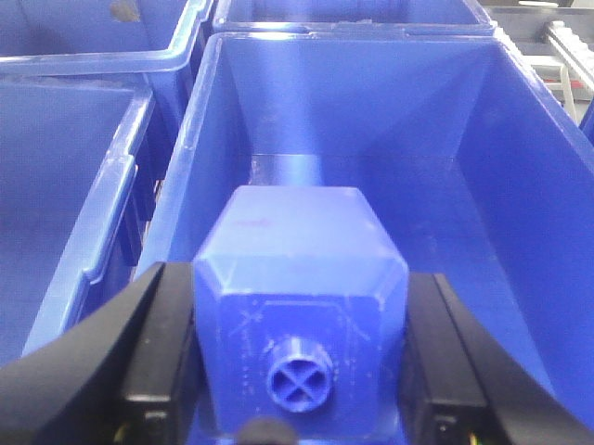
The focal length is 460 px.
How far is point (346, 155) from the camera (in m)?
0.64
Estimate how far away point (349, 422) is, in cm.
9.2
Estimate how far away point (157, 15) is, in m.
0.73
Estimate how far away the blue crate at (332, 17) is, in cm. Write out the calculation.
True span: about 34.3 cm
Edges: (214, 17), (488, 17)
Span in the image = 488 - 214 = 274 px
Distance = focal length * true span / span in the image = 460 * 34.3 / 274 = 57.6 cm
